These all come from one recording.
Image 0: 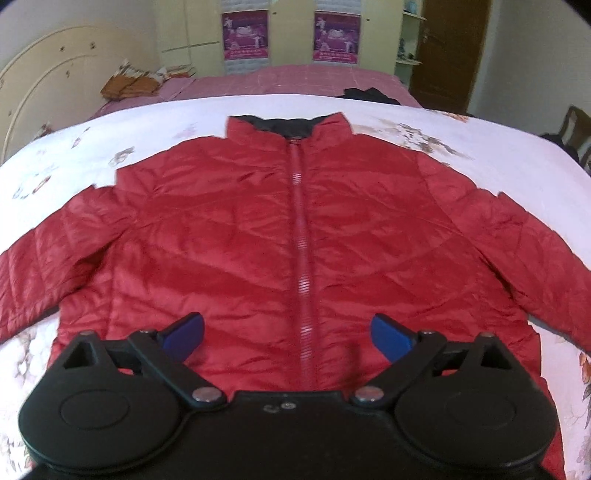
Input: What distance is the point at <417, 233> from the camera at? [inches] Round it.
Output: 10 in.
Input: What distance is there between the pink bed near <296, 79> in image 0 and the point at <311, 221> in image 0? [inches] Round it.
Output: 57 in.
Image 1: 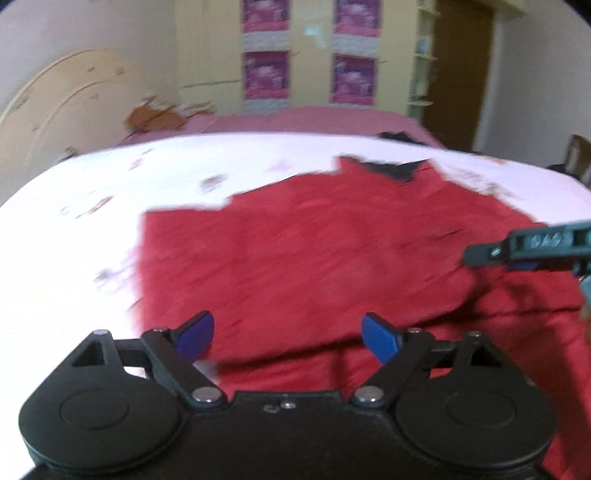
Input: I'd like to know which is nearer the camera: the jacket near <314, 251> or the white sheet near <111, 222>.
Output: The jacket.
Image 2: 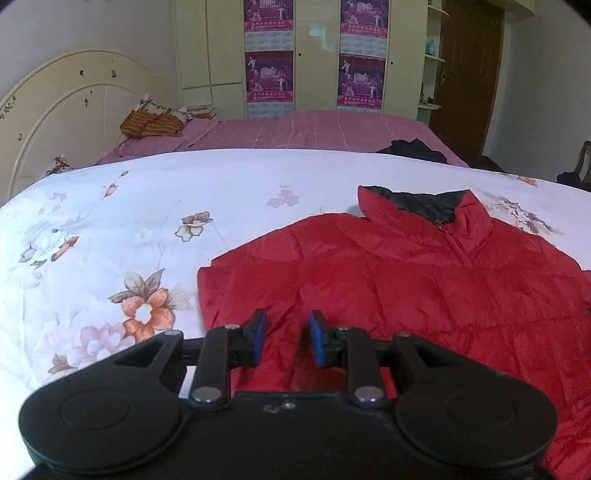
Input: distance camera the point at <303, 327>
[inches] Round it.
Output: 7 in.
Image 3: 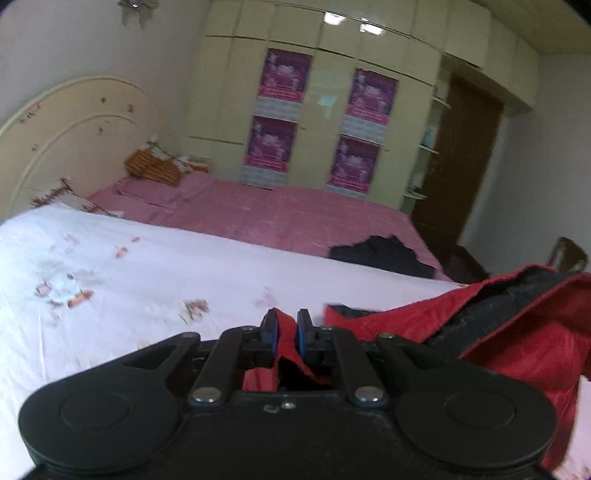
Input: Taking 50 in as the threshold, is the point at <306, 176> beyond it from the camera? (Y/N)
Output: Y.
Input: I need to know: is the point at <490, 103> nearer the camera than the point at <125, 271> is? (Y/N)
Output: N.
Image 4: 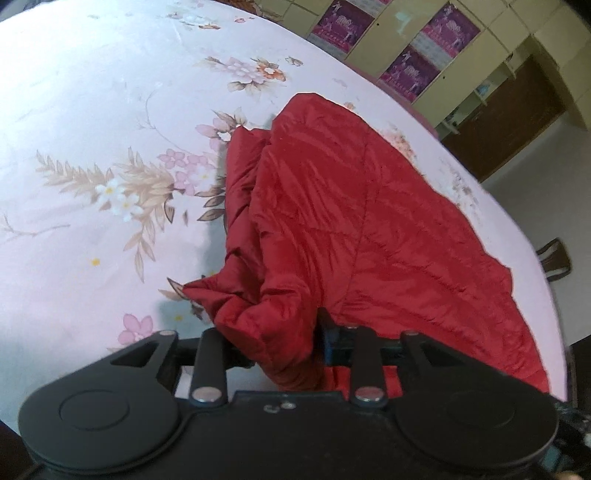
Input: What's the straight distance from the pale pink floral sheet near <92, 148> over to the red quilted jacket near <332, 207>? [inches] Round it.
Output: 8 in.
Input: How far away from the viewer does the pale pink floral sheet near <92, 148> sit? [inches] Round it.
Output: 6 in.
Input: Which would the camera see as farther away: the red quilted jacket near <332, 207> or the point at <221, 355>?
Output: The red quilted jacket near <332, 207>.
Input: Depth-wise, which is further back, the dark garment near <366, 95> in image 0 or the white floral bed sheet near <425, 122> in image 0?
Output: The dark garment.
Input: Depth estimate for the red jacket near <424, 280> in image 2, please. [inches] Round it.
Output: 8 in.
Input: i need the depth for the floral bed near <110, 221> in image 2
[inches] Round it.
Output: 12 in.
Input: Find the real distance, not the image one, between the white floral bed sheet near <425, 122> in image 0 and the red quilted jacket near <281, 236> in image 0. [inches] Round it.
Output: 16 in.
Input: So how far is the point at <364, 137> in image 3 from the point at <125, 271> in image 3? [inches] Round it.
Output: 87 in.
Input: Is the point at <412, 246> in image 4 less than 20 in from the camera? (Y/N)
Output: Y.
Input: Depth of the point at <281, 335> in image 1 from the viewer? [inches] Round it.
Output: 7 in.
